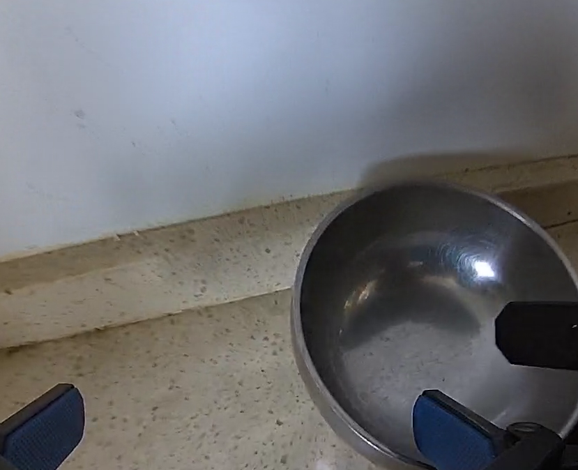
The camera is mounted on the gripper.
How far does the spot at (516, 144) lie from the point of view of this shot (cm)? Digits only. 22.4
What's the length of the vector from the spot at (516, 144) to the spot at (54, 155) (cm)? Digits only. 19.3
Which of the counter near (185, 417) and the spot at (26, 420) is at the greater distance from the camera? counter near (185, 417)
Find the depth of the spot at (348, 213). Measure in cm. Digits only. 18.4
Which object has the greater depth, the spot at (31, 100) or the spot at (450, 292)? spot at (450, 292)
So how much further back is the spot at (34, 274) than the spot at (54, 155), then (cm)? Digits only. 2.8
